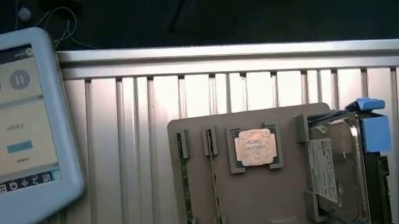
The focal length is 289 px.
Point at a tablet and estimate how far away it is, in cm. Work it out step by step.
Location: (64, 189)
Endpoints: (41, 29), (41, 221)
Size in the image = 221 - 29 = 192 px
Real size ≈ 22.3 cm
Depth = focal length × real size / size in the image = 289 × 22.3 / 192 = 33.6 cm
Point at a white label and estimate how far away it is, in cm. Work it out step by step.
Location: (322, 174)
Endpoints: (318, 139), (325, 199)
Size in the image = √((325 - 318)² + (199 - 139)²) = 60 px
Real size ≈ 6.3 cm
Depth = focal length × real size / size in the image = 289 × 6.3 / 60 = 30.3 cm
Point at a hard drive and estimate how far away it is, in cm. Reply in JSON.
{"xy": [345, 170], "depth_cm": 24.4}
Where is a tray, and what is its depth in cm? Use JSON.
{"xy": [291, 189], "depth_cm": 36.4}
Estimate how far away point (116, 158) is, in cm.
36.7
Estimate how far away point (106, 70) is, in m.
0.37
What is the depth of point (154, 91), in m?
0.37
